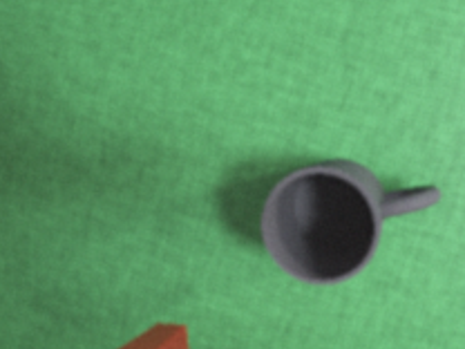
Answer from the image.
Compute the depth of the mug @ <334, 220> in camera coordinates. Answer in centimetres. about 41.0 centimetres
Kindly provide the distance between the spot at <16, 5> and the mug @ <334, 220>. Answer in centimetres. about 31.3 centimetres
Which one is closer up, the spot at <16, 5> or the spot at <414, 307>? the spot at <414, 307>
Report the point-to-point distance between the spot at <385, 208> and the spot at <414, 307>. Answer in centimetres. about 11.3 centimetres
